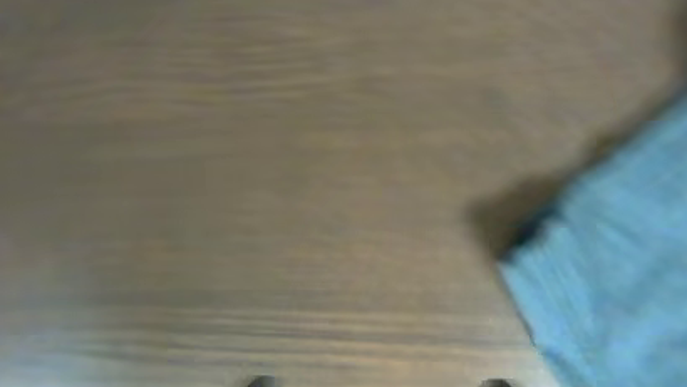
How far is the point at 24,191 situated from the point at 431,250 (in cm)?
28.1

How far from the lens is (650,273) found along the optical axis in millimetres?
300

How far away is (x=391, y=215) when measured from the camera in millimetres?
334

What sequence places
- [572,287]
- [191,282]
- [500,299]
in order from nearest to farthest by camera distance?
1. [572,287]
2. [500,299]
3. [191,282]

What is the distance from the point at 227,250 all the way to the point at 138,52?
142 mm

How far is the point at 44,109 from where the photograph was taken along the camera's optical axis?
0.38 m

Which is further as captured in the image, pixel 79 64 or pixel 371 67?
pixel 79 64

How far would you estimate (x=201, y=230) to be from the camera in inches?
14.16

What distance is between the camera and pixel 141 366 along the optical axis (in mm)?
370

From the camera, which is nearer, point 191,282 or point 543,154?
point 543,154

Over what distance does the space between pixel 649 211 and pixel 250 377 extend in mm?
265

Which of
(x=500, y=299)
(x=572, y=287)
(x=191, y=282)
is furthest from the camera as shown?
(x=191, y=282)

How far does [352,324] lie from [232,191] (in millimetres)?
114

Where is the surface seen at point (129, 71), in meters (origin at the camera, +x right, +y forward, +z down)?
(-0.140, 0.368, -0.080)

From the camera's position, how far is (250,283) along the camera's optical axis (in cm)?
35.3

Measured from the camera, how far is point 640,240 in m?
0.30

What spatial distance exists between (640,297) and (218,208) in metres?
0.26

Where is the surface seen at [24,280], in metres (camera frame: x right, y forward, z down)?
(-0.220, 0.388, 0.061)

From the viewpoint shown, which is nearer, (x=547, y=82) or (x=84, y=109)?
(x=547, y=82)

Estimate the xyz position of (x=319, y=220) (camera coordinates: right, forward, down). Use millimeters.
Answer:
(-15, 343, 17)

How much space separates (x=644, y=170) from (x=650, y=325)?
0.09 metres

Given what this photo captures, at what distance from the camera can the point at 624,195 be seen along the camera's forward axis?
298 mm

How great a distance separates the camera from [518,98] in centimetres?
31.7
